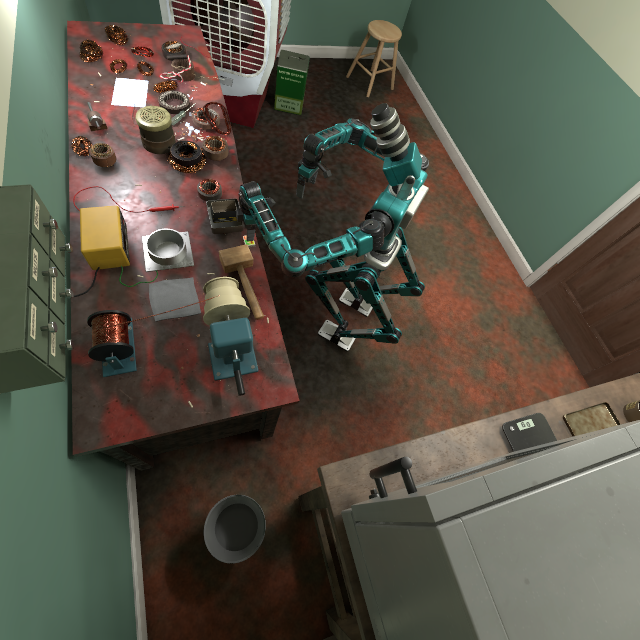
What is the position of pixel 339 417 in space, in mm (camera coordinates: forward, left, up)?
(2062, -105, -527)

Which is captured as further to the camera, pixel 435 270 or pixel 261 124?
pixel 261 124

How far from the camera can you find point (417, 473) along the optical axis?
1127 millimetres

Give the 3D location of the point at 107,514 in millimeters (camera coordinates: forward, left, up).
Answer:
(1364, 760, -696)

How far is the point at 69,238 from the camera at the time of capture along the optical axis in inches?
58.81

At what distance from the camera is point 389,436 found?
206.1 centimetres

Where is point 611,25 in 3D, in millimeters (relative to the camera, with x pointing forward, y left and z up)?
(1951, -1492, 1508)

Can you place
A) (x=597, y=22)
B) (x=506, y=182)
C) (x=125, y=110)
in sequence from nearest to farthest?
(x=125, y=110) → (x=597, y=22) → (x=506, y=182)

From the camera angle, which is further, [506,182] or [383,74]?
[383,74]

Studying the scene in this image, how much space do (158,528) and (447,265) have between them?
2.313 m

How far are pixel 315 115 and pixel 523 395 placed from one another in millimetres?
2684

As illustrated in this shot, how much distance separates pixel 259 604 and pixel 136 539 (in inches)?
23.32

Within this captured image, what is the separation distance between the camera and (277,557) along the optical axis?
5.638ft

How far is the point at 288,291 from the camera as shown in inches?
93.40

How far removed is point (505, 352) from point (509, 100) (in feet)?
5.664

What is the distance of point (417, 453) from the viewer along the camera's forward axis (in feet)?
3.789

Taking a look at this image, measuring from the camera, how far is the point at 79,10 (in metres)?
2.531

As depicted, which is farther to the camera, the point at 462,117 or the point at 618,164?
the point at 462,117

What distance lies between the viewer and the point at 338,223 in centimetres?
270.2

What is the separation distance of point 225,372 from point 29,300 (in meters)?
0.654

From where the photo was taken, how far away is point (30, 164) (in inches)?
48.81

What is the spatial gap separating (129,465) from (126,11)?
3315mm

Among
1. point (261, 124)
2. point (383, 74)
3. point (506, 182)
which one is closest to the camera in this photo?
point (506, 182)
